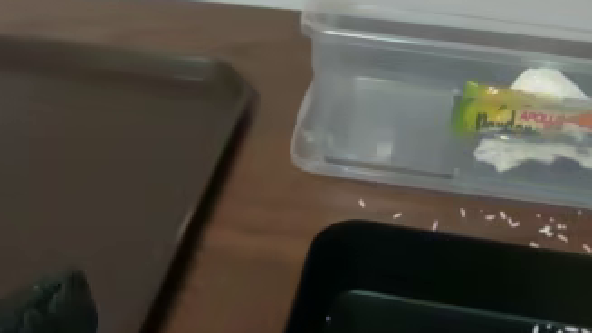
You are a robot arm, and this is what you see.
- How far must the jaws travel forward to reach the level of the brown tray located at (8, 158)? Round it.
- 25 cm forward.
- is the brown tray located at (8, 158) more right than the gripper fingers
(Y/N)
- N
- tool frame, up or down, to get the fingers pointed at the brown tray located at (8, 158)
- Down.
